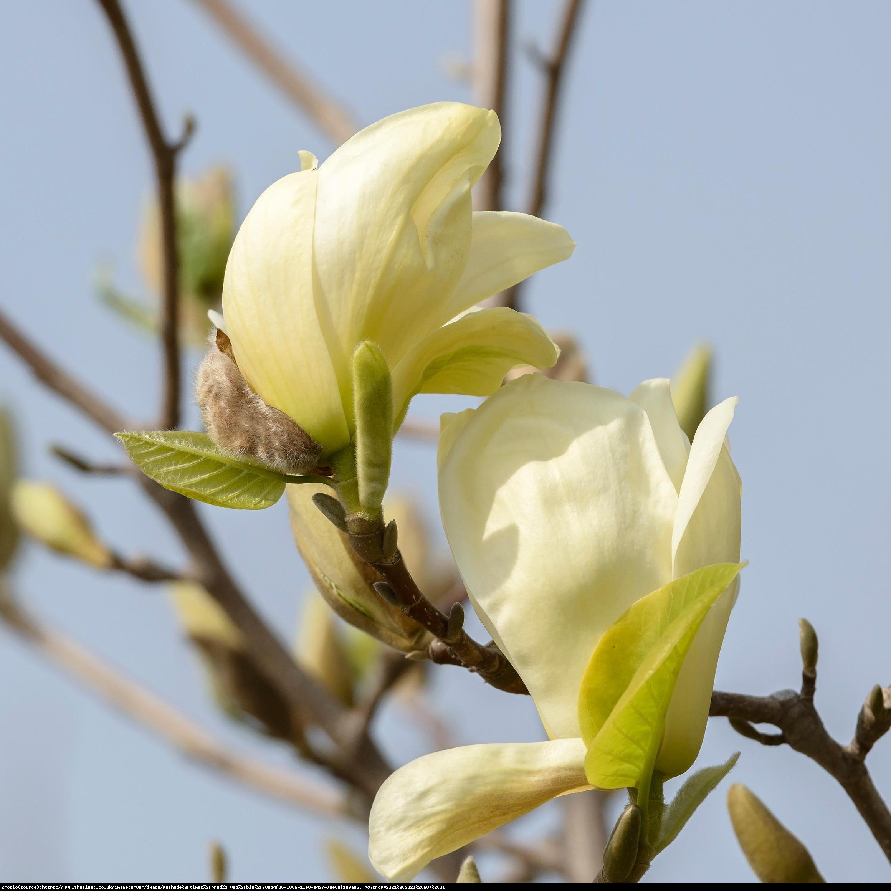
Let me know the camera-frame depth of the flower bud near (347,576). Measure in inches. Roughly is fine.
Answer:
15 in
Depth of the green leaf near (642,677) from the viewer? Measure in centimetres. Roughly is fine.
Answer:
33 cm
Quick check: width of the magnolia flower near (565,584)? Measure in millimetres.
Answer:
60 mm
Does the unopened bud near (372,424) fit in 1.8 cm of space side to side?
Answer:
yep
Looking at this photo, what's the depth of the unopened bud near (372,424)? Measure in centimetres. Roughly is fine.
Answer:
34 cm
